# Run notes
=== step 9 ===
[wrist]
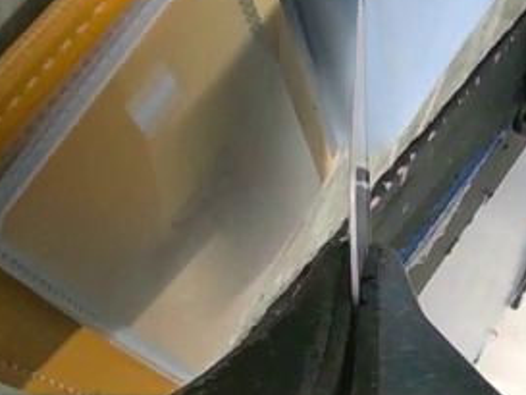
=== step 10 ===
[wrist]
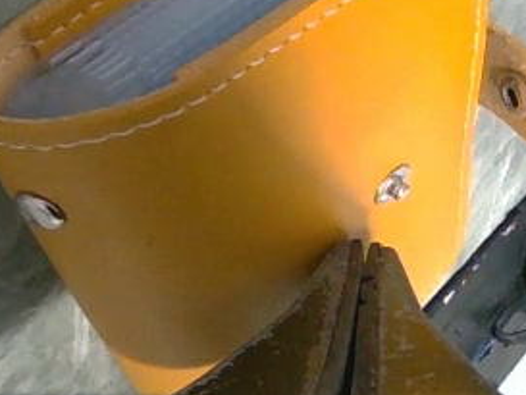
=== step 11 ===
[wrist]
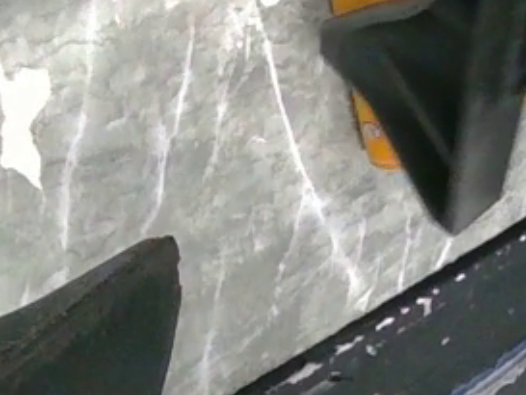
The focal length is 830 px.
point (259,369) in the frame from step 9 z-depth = 4in
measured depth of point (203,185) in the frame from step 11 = 11in
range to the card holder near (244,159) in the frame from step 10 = 4in
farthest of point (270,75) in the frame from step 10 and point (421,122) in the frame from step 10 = point (421,122) in the frame from step 10
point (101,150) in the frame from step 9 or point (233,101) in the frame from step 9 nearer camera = point (101,150) in the frame from step 9
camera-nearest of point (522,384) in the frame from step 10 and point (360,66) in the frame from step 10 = point (360,66) in the frame from step 10
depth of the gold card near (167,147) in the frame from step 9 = 5in
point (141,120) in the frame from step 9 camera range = 5in
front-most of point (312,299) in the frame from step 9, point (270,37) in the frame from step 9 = point (312,299) in the frame from step 9
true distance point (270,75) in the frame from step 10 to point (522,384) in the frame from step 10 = 15in
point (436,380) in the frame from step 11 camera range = 15in
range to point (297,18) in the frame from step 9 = 6in
